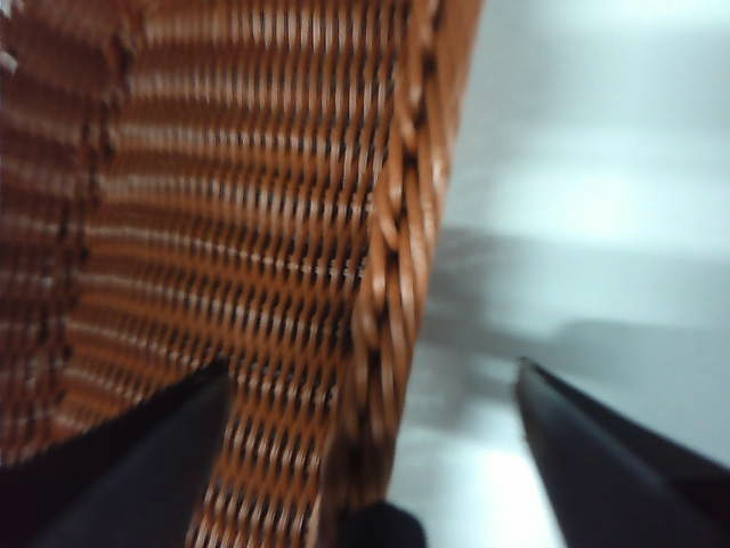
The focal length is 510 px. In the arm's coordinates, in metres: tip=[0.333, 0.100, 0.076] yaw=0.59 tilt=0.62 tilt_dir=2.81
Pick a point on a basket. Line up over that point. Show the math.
Basket: pixel (262, 230)
Spot straight below the gripper: (378, 396)
Offset right in the picture ≈ -0.069 m
Offset up in the picture ≈ 0.053 m
Picture right, in the arm's axes = (cos(yaw), sin(yaw)) = (cos(0.59), sin(0.59)) = (0.831, 0.556)
Picture up, in the arm's axes = (-sin(yaw), cos(yaw)) = (-0.556, 0.831)
Move = offset right × picture right + offset up × picture up = -0.069 × (0.831, 0.556) + 0.053 × (-0.556, 0.831) = (-0.087, 0.006) m
New position = tip + move = (0.333, 0.100) + (-0.087, 0.006) = (0.246, 0.106) m
Distance to move = √((-0.087)² + 0.006²) = 0.087 m
Lined up before moving (within 0.02 m)? 0.087 ≥ 0.02, so no
